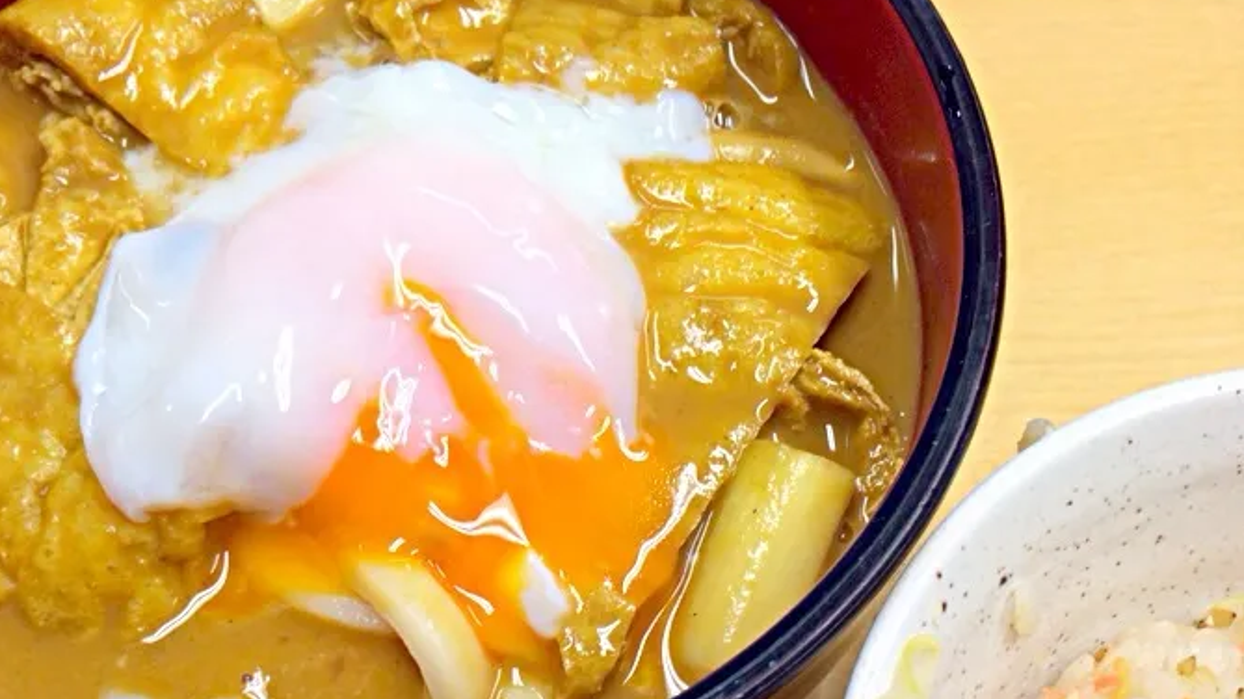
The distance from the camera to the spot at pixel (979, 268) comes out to 25.1 cm.
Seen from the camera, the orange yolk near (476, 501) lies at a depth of 27.8 cm.
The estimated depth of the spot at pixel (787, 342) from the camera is 27.9 cm.
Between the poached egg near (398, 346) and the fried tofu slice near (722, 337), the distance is 4.1 cm.
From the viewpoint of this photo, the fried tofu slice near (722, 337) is 28.1 cm away.
